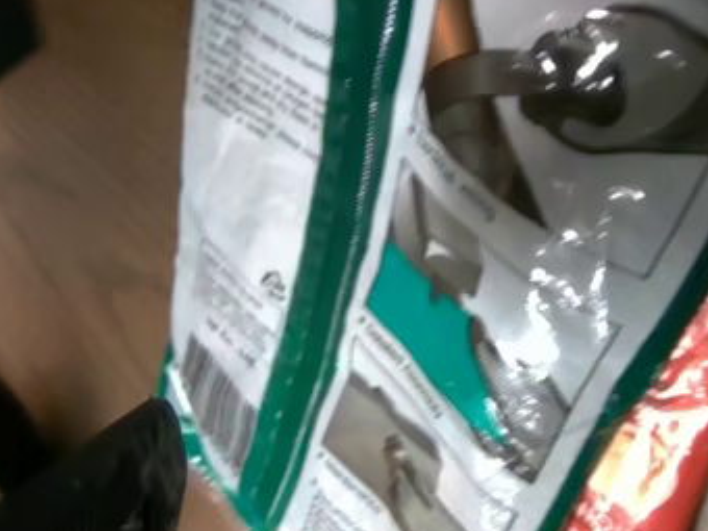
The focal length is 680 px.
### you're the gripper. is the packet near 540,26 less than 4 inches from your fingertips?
Yes.

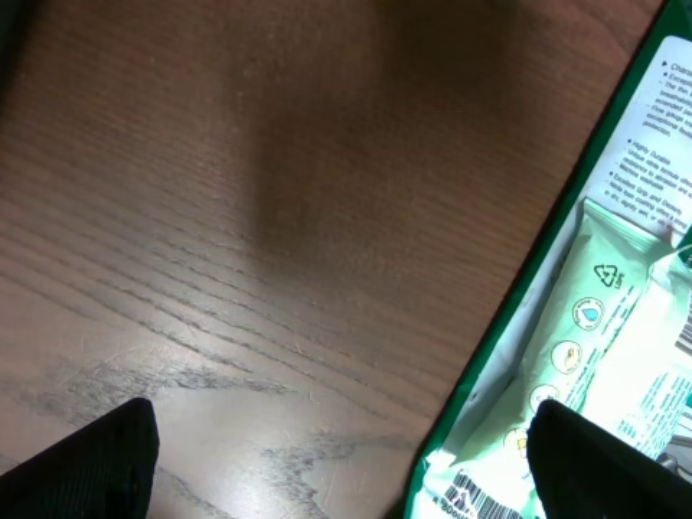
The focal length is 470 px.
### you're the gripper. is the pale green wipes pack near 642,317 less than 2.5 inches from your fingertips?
No.

